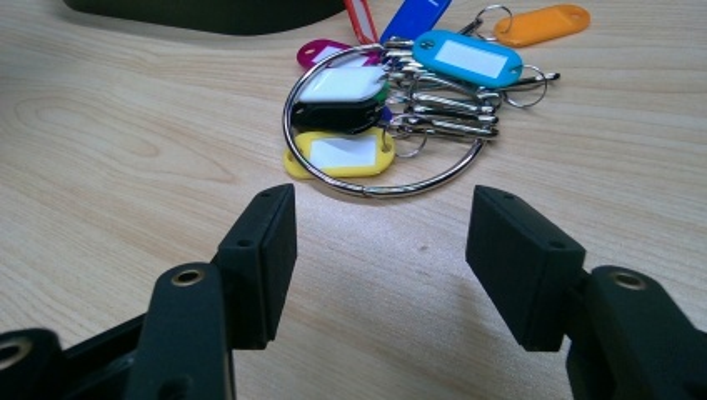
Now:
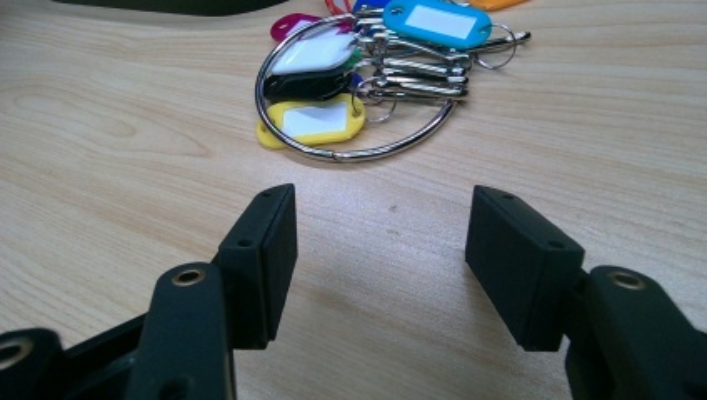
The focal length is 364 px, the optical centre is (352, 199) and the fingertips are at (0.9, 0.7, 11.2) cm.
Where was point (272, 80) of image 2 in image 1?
[299, 107]
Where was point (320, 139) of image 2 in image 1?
[348, 172]
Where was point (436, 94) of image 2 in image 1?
[466, 133]
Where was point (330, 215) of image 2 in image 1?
[359, 253]
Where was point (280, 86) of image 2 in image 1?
[307, 114]
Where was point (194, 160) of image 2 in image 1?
[219, 186]
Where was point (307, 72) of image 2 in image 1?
[336, 102]
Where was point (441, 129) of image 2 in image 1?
[470, 168]
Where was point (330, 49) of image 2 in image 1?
[360, 80]
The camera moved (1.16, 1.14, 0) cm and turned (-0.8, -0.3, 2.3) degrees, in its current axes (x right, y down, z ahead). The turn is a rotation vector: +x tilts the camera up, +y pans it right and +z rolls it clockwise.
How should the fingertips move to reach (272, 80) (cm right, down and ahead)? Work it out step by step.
Match in image 1: (299, 107)
Lens distortion: small
Corrected for the turn = (299, 107) rotated by (0.8, 0.3, -2.3) degrees = (297, 104)
Parallax in x = 297 - 272 = 25 px
Pixels from centre = 297 - 352 = -55 px
Depth = (focal length * move right - pixels from centre * move ahead) / parallax = (364 * 1.16 - (-55) * 0) / 25 = (422.24 - 0) / 25 = 422.24 / 25 = 16.9 cm
Right of the camera = (x - centre x) * depth / focal length = (272 - 352) * 16.9 / 364 = -3.7 cm
Down from the camera = (y - centre y) * depth / focal length = (80 - 199) * 16.9 / 364 = -5.5 cm
From the fingertips = (right, down, depth) - fingertips = (-3.7, -5.5, 16.9) - (0.9, 0.7, 11.2) = (-4.6, -6.2, 5.7) cm
Would the fingertips close on that exact spot? no
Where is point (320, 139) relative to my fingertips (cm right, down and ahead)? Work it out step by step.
Match in image 1: (348, 172)
Lens distortion: small
Corrected for the turn = (348, 172) rotated by (0.8, 0.3, -2.3) degrees = (349, 167)
Parallax in x = 349 - 320 = 29 px
Pixels from centre = 349 - 352 = -3 px
Depth = (focal length * move right - pixels from centre * move ahead) / parallax = (364 * 1.16 - (-3) * 0) / 29 = (422.24 - 0) / 29 = 422.24 / 29 = 14.6 cm
Right of the camera = (x - centre x) * depth / focal length = (320 - 352) * 14.6 / 364 = -1.3 cm
Down from the camera = (y - centre y) * depth / focal length = (139 - 199) * 14.6 / 364 = -2.4 cm
From the fingertips = (right, down, depth) - fingertips = (-1.3, -2.4, 14.6) - (0.9, 0.7, 11.2) = (-2.2, -3.1, 3.4) cm
Would the fingertips close on that exact spot? no
